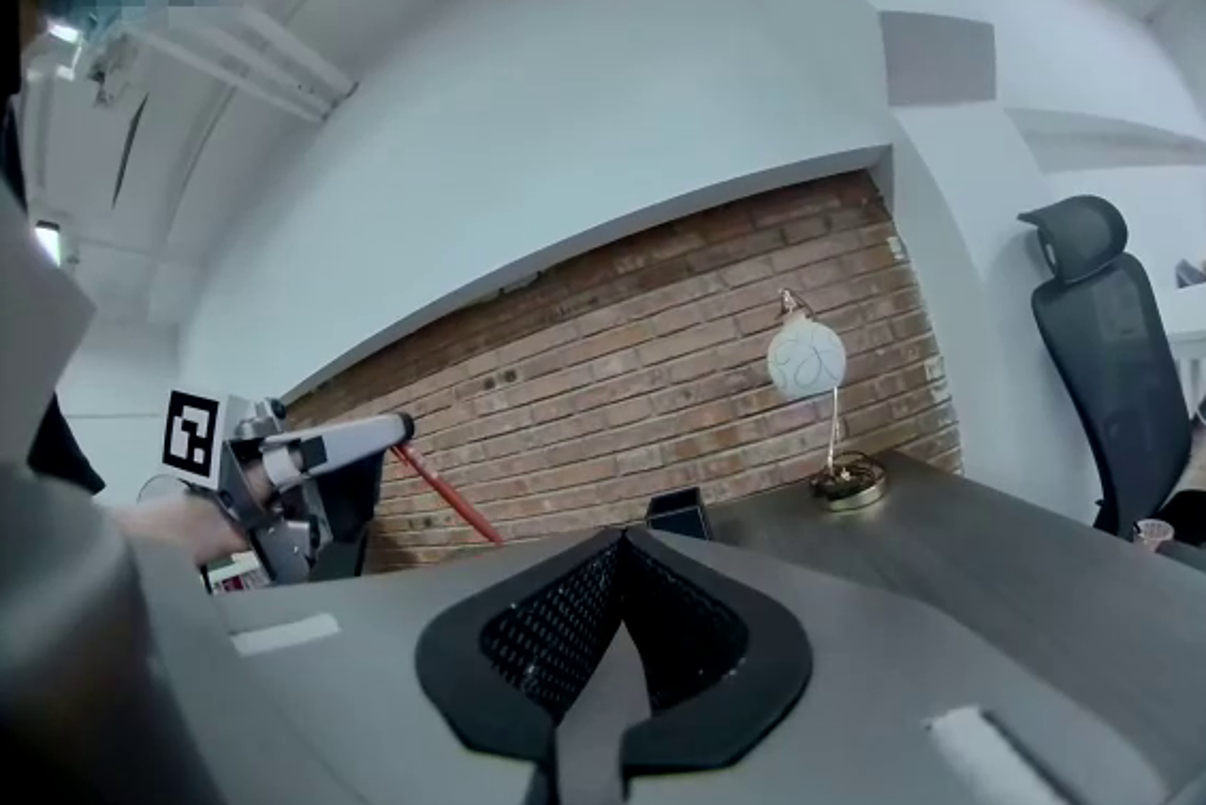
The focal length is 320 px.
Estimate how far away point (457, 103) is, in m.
0.753
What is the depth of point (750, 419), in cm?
70.1
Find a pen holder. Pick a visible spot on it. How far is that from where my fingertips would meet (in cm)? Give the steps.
Where the fingertips would meet: at (611, 523), depth ~ 10.7 cm
Pen holder: at (677, 513), depth ~ 45.9 cm
Ahead = object depth - fingertip depth = 45.9 - 10.7 = 35.2 cm
Right of the fingertips ~ 7.7 cm
Down from the fingertips ~ 16.0 cm
Total distance = sqrt(ahead**2 + right**2 + down**2) = sqrt(35.2**2 + 7.7**2 + 16.0**2) = 39.4 cm
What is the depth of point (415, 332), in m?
0.908
